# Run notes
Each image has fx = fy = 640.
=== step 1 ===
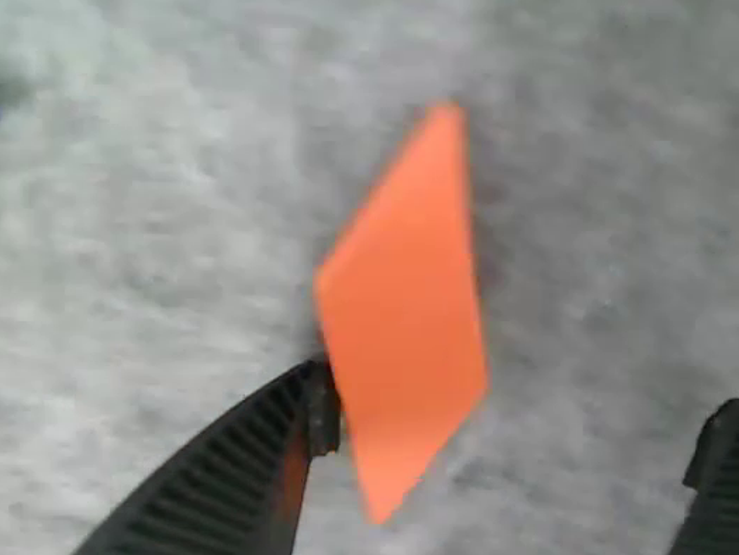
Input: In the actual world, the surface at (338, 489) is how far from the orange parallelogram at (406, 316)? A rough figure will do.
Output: 4 centimeters
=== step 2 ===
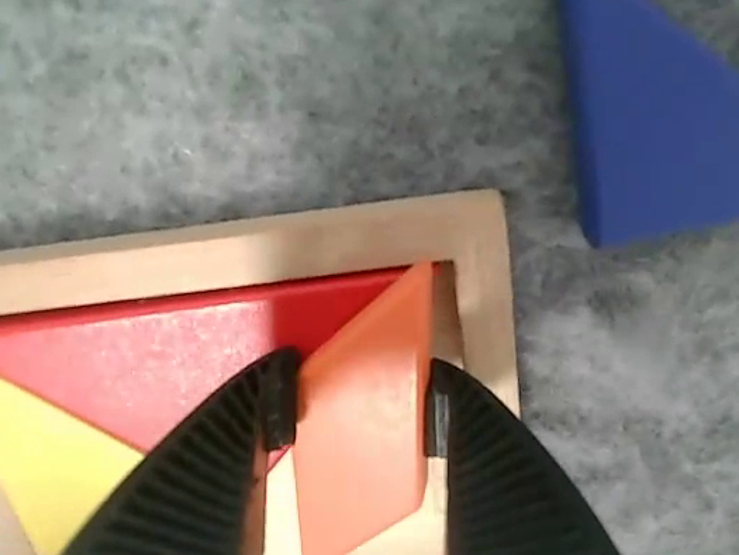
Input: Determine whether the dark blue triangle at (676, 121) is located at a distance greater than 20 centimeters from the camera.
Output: No
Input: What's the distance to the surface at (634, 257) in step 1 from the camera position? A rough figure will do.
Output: 11 centimeters
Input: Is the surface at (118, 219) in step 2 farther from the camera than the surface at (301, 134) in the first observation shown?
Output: Yes
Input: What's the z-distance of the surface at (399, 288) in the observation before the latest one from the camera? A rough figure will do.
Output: 11 centimeters
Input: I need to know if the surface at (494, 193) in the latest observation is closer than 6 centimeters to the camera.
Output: No
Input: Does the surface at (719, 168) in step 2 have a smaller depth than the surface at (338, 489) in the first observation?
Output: Yes
